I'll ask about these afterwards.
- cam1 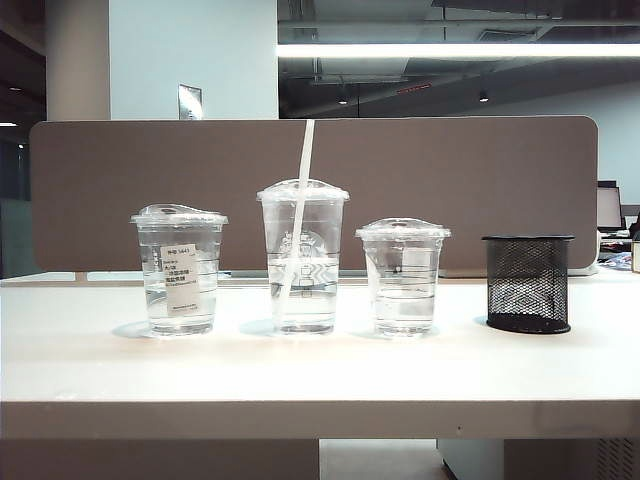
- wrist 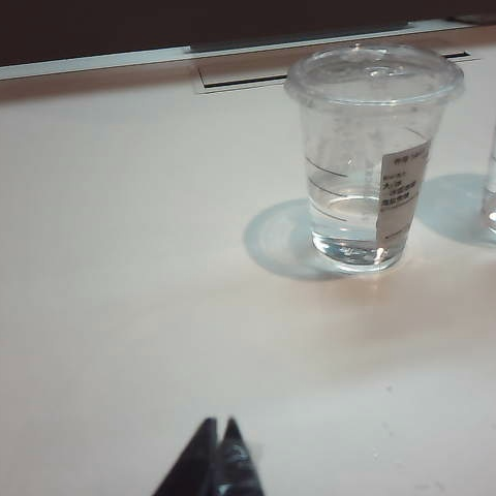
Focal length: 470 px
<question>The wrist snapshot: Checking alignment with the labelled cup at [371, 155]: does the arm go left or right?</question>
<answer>right</answer>
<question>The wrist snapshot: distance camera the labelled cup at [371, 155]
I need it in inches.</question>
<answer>approx. 9.9 inches</answer>
